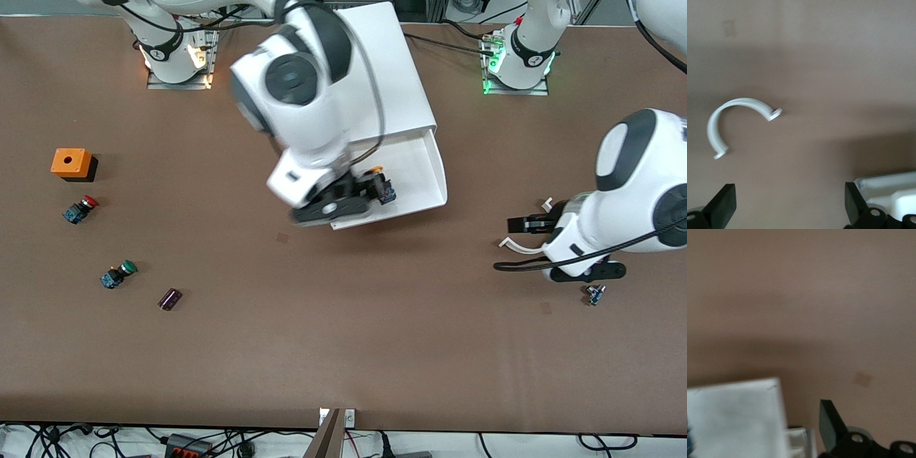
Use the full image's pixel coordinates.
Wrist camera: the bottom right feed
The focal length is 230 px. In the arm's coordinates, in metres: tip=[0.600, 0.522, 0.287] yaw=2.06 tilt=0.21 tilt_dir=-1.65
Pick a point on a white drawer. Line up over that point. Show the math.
White drawer: pixel (727, 414)
Where the gripper would land: (788, 350)
Gap right in the picture ≈ -0.055 m
Gap up in the picture ≈ -0.048 m
Picture right, in the arm's axes = (cos(yaw), sin(yaw)) = (cos(2.06), sin(2.06)) = (-0.470, 0.883)
Picture up, in the arm's axes = (-sin(yaw), cos(yaw)) = (-0.883, -0.470)
Move = gap right × picture right + gap up × picture up = -0.055 × (-0.470, 0.883) + (-0.048) × (-0.883, -0.470) = (0.068, -0.026) m
Goal = tip + move = (0.600, 0.522) + (0.068, -0.026) = (0.668, 0.496) m
Length of the move = √(0.068² + (-0.026)²) = 0.073 m
Lined up before the move (within 0.02 m)? 0.073 ≥ 0.02, so no
